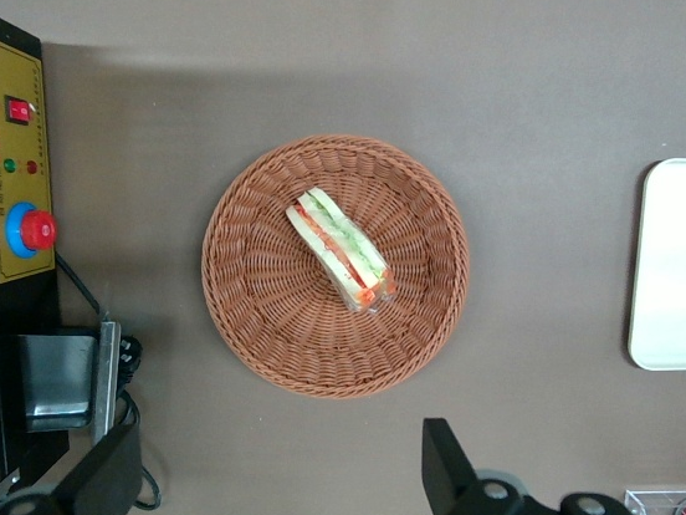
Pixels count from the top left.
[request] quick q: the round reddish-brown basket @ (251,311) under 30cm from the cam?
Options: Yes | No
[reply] No
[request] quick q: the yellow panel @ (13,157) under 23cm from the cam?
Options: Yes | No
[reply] No
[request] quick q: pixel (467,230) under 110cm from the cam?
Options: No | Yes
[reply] Yes
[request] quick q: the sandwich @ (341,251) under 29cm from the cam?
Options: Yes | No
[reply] No
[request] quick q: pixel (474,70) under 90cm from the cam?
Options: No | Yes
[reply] Yes
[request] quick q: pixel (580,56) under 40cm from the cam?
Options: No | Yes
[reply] No
